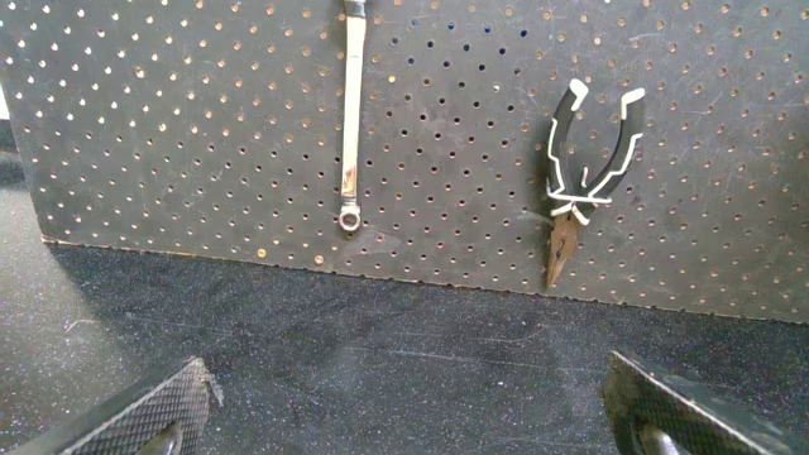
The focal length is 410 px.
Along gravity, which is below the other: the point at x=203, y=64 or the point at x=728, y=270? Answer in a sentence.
The point at x=728, y=270 is lower.
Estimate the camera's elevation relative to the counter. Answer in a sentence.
It's 0.228 m up.
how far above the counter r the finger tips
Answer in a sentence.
The drop is 0.148 m.
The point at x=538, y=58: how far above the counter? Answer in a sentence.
Its height is 0.190 m.
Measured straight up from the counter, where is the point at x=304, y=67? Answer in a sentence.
Its height is 0.169 m.
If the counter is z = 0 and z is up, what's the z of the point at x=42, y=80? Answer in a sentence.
It's 0.143 m up.
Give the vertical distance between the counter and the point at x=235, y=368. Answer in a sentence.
Its height is 0.000 m.
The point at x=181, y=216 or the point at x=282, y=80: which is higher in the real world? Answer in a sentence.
The point at x=282, y=80 is higher.
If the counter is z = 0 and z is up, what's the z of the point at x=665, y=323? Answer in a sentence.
Its height is 0.000 m.
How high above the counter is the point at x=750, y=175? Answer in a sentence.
It's 0.123 m up.
